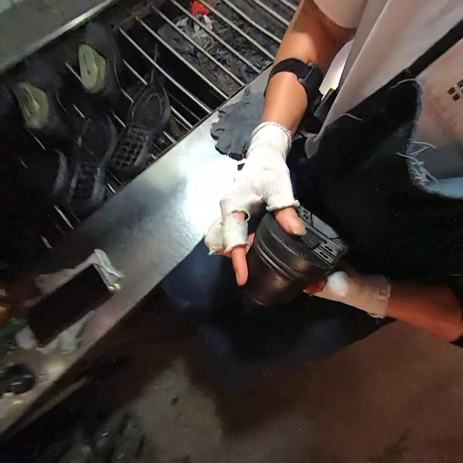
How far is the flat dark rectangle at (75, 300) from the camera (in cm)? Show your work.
Endpoints: (30, 329), (104, 275)
Actual span ≈ 18.3 cm
Span in the image = √((104 − 30)² + (329 − 275)²) = 92 px
Focal length ≈ 200 px
Distance from the camera = focal length × actual span / span in the image = 200 × 18.3 / 92 = 39.8 cm
